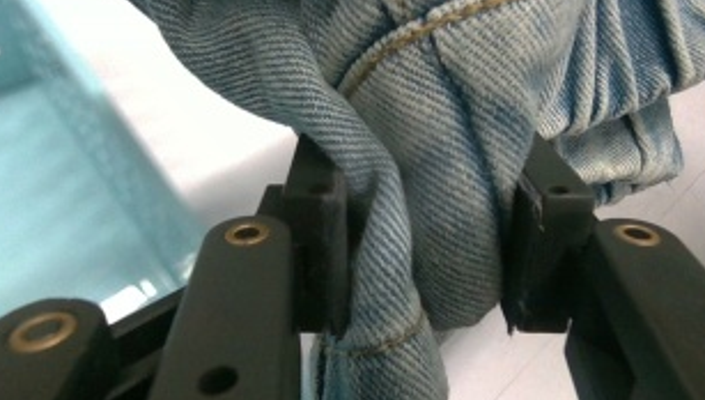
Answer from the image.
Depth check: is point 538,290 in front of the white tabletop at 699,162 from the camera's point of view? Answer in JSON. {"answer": true}
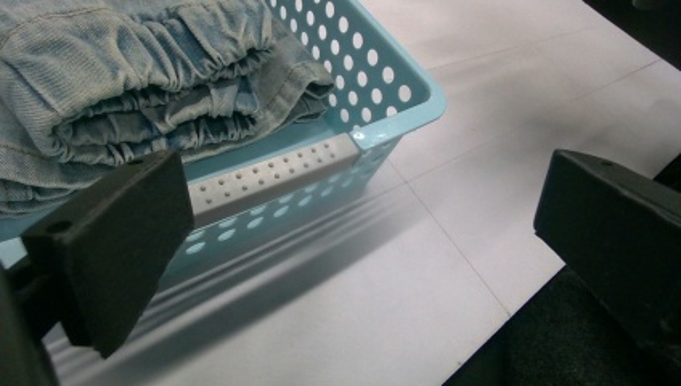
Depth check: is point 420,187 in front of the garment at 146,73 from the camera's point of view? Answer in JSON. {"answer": false}
